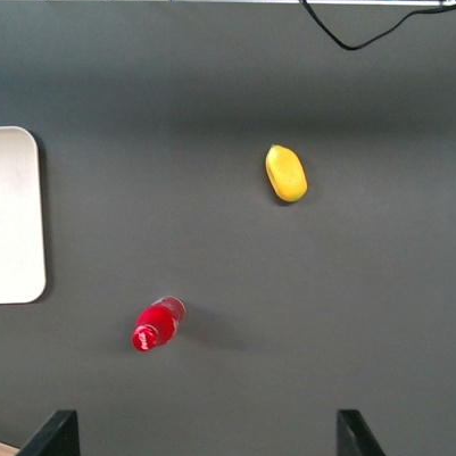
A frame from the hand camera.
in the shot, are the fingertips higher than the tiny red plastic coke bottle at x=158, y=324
No.
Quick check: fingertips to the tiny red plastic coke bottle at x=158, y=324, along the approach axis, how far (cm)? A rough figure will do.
About 38 cm along the axis.
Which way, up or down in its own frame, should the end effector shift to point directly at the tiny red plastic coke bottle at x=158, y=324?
Shift down.
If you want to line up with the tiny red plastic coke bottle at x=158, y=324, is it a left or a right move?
Left, as far as I can tell.
